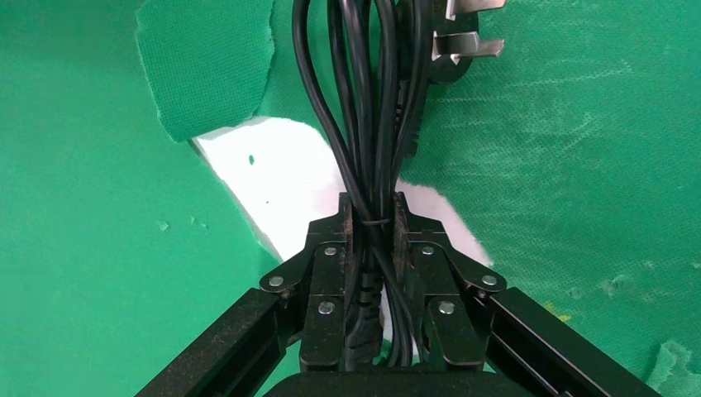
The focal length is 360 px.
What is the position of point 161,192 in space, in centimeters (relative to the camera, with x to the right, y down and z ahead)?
(-10.9, -0.6, 20.6)

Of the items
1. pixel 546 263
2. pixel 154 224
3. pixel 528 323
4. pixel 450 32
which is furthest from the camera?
pixel 154 224

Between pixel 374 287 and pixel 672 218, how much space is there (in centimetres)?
12.4

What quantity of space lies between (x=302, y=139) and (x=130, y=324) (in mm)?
186

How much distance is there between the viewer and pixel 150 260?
224mm

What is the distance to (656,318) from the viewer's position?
0.504 feet

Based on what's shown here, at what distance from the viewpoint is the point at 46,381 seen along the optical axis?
29.0 centimetres

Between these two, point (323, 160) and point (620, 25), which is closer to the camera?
point (620, 25)

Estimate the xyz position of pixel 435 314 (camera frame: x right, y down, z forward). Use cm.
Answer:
(2.2, 2.9, 9.4)

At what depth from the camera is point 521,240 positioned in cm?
16.0

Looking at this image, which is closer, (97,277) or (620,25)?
(620,25)

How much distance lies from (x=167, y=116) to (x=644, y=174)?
207 mm

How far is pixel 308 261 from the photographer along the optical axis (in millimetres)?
118

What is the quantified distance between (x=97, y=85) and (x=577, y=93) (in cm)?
23.9

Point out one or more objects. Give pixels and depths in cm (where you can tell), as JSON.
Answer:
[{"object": "power cord", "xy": [371, 107]}, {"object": "pronged plug", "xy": [463, 41], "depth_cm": 12.6}]

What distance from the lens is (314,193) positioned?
18.1 centimetres

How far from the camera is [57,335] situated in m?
0.27

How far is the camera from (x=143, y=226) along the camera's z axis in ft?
0.71
